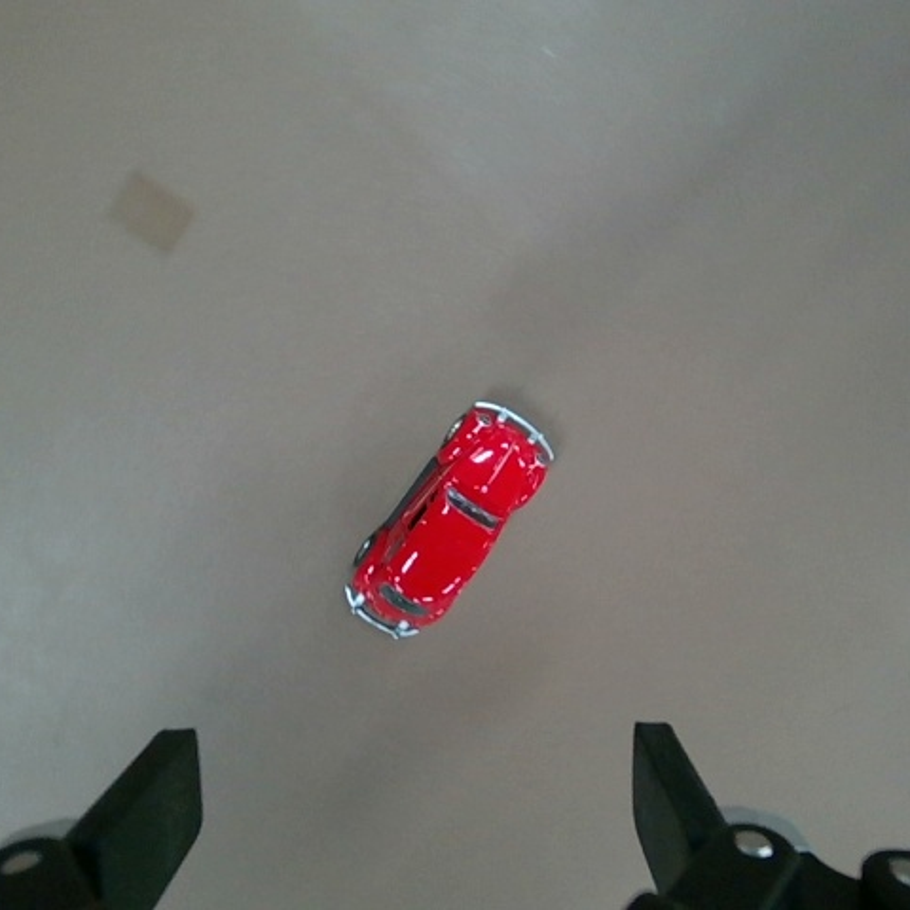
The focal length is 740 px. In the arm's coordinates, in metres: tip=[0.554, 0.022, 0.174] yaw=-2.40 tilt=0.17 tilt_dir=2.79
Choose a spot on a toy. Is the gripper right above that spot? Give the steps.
Toy: pixel (416, 564)
Going straight down, the gripper lands at: (413, 524)
Offset right in the image: about 0.000 m
Offset up in the image: about -0.018 m
Image right, in the arm's axes = (cos(yaw), sin(yaw)) = (cos(-2.40), sin(-2.40)) = (-0.737, -0.675)
Image up, in the arm's axes = (-sin(yaw), cos(yaw)) = (0.675, -0.737)
Move = offset right * image right + offset up * image up = 0.000 * (-0.737, -0.675) + (-0.018) * (0.675, -0.737) = (-0.012, 0.013) m
Target = tip + move = (0.554, 0.022) + (-0.012, 0.013) = (0.542, 0.035) m
Distance to move = sqrt((-0.012)^2 + 0.013^2) = 0.018 m
Lined up (within 0.02 m)? 0.018 < 0.02, so yes
